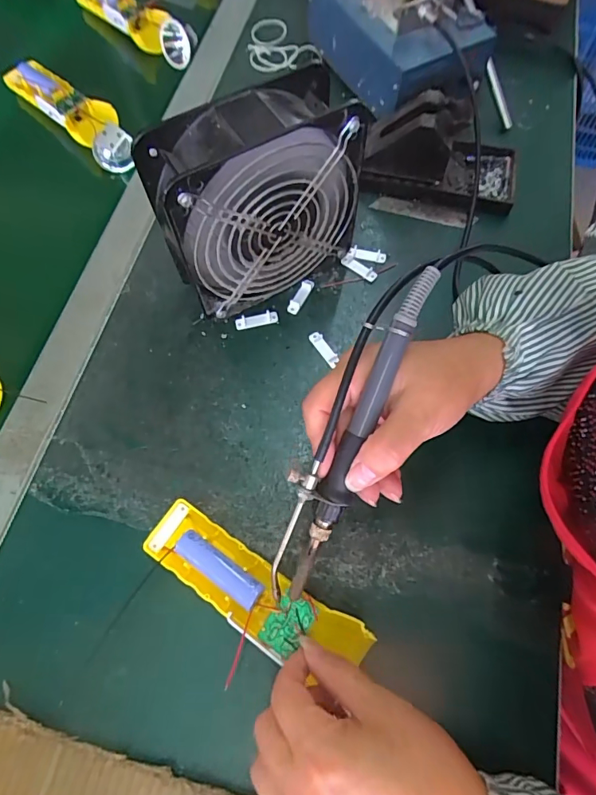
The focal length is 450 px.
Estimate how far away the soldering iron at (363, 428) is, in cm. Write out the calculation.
Edge pixels: (414, 269), (277, 603)
Actual size across the line of sight ≈ 20.1 cm
Size in the image = √((414 − 277)² + (603 − 269)²) = 361 px
Distance from the camera = focal length × actual size / size in the image = 450 × 20.1 / 361 = 25.1 cm
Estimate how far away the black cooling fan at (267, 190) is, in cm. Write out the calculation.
Edge pixels: (151, 208), (373, 117)
Actual size across the line of sight ≈ 18.6 cm
Size in the image = √((373 − 151)² + (208 − 117)²) = 240 px
Distance from the camera = focal length × actual size / size in the image = 450 × 18.6 / 240 = 34.9 cm
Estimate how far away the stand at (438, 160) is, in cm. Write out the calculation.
Edge pixels: (364, 155), (514, 155)
Actual size across the line of sight ≈ 14.3 cm
Size in the image = 514 − 364 = 150 px
Distance from the camera = focal length × actual size / size in the image = 450 × 14.3 / 150 = 42.9 cm
